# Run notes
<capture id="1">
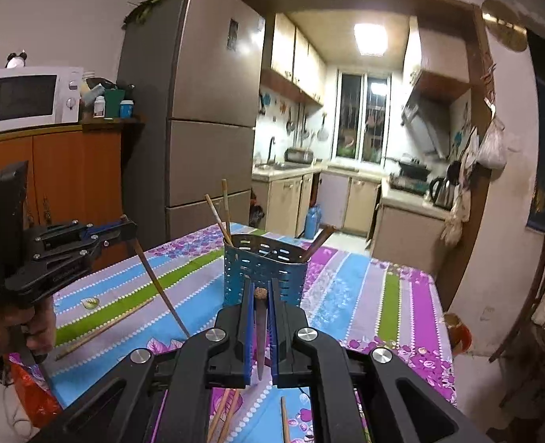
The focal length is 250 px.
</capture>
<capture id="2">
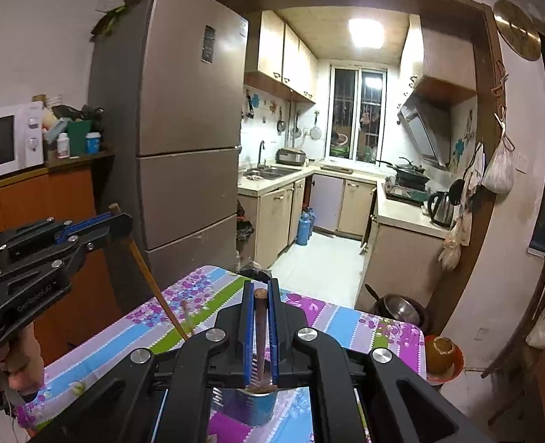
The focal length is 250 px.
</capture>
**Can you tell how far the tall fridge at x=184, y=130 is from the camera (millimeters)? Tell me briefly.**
Estimated at 821 mm.

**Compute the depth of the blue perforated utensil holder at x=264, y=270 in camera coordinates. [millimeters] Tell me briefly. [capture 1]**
366 mm, roughly.

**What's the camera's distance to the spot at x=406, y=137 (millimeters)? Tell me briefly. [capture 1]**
About 2751 mm.

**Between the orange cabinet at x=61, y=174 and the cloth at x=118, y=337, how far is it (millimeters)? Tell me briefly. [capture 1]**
Straight line: 714 mm.

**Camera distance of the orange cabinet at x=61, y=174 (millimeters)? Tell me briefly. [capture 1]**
Maybe 635 mm.

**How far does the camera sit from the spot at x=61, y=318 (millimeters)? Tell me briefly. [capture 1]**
Close to 299 mm.

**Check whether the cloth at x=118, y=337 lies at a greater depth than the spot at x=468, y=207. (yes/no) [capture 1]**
no

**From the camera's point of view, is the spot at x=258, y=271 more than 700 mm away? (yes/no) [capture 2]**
yes

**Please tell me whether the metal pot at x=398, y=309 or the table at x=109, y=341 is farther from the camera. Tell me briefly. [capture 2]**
The metal pot, by depth.

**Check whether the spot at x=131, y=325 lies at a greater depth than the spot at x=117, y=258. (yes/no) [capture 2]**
no

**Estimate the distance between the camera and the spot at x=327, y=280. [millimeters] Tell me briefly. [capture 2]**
2067 mm.

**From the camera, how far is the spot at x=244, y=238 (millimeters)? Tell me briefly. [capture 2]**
Looks like 1720 mm.

